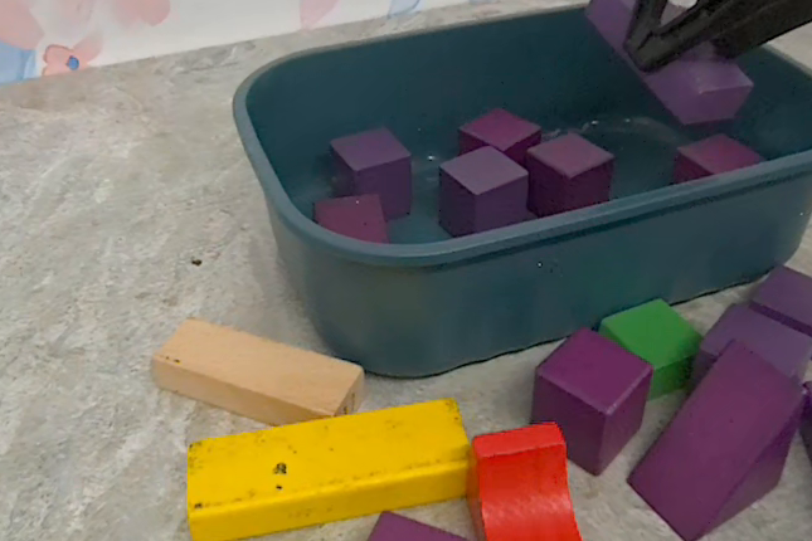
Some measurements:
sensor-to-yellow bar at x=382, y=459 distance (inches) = 11
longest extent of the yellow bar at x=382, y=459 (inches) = 3
